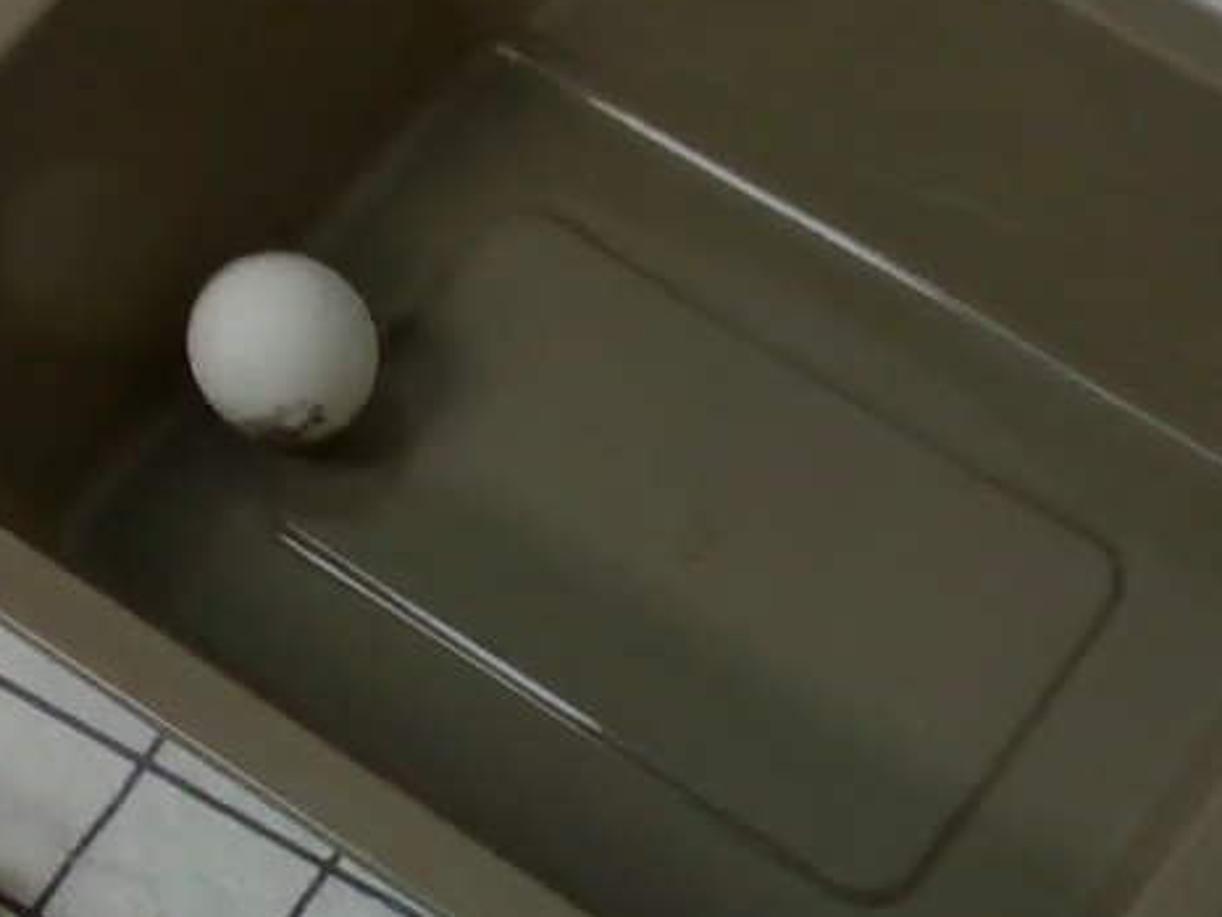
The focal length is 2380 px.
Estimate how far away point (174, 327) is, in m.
0.541
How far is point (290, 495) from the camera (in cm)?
53.6
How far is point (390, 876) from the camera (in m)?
0.405
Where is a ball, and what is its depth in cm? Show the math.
Position in the image: (279, 337)
Edges: (194, 302), (371, 391)
Span in the image = √((371 - 194)² + (391 - 302)²) = 198 px
True span ≈ 4.1 cm
Distance from the camera = focal length · true span / span in the image = 2380 · 4.1 / 198 = 49.3 cm
